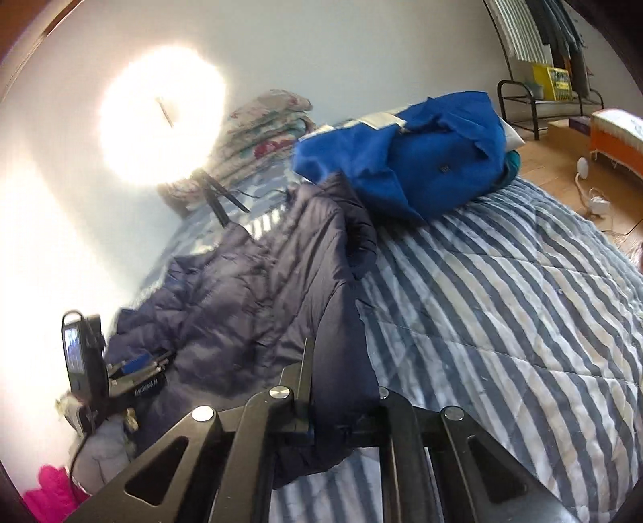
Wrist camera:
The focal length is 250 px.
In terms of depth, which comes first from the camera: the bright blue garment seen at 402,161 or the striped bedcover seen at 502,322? the striped bedcover
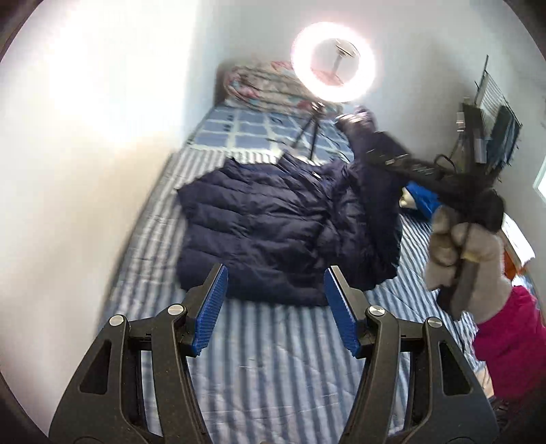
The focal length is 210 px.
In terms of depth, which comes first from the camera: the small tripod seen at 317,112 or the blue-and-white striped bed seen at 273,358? the blue-and-white striped bed
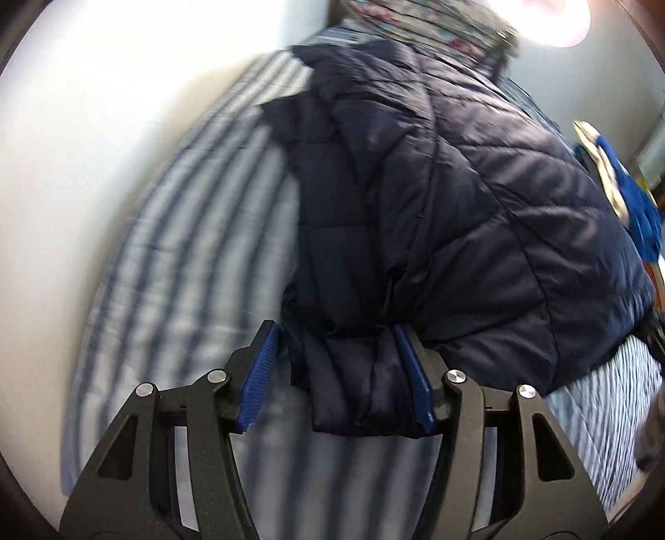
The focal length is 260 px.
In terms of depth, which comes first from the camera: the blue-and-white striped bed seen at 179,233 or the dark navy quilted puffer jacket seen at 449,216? the dark navy quilted puffer jacket
